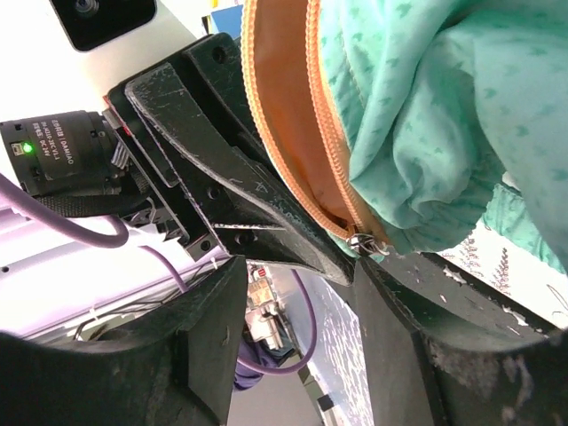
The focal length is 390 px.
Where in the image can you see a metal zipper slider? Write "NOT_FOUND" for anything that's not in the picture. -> [364, 241]
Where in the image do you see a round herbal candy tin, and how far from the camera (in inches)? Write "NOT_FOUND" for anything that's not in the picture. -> NOT_FOUND
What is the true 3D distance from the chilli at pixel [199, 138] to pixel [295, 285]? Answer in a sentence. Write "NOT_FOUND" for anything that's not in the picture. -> NOT_FOUND
